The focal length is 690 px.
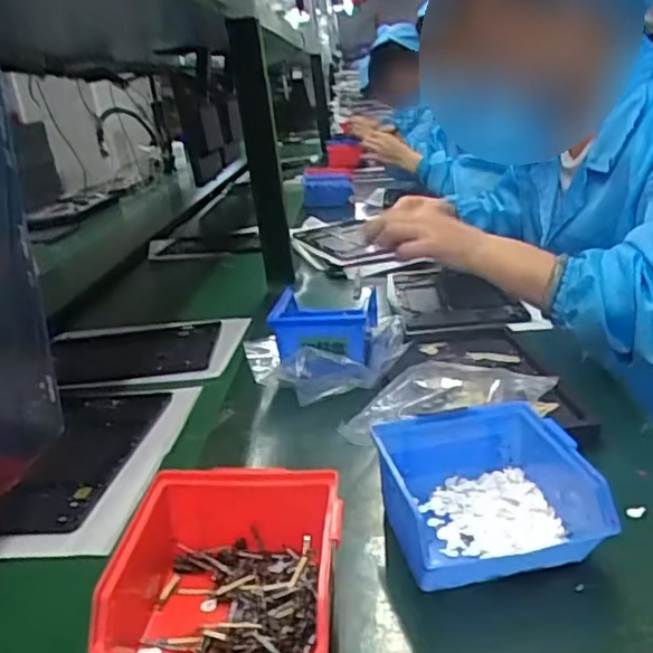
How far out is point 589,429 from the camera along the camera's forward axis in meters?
0.557

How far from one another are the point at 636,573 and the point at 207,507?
273 mm

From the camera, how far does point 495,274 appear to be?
71.6 centimetres

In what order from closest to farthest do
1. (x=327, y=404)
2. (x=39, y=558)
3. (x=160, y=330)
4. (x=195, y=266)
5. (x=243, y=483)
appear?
(x=243, y=483), (x=39, y=558), (x=327, y=404), (x=160, y=330), (x=195, y=266)

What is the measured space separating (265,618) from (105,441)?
32.4 centimetres

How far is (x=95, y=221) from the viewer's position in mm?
1857

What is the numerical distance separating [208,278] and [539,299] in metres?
0.799

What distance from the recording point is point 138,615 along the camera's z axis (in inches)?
16.47

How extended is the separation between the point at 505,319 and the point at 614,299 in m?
0.197

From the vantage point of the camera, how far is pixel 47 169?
2.583m

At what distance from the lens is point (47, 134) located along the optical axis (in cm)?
239.3

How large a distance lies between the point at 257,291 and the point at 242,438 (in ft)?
2.472

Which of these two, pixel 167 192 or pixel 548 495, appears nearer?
pixel 548 495

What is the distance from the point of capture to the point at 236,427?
635 millimetres

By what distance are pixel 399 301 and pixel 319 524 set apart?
551mm

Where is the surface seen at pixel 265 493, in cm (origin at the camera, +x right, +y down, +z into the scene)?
(-4.0, 10.9, 45.2)

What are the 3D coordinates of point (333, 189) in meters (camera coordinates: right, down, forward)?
(0.017, -0.325, 1.638)

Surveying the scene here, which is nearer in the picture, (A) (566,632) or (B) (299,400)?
(A) (566,632)

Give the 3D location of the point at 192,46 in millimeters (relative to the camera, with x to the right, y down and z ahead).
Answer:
(-413, -866, 2137)

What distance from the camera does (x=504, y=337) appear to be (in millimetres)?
786

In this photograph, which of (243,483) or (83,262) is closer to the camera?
(243,483)

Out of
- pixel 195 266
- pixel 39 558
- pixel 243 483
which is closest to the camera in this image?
pixel 243 483

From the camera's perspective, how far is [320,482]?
1.462ft
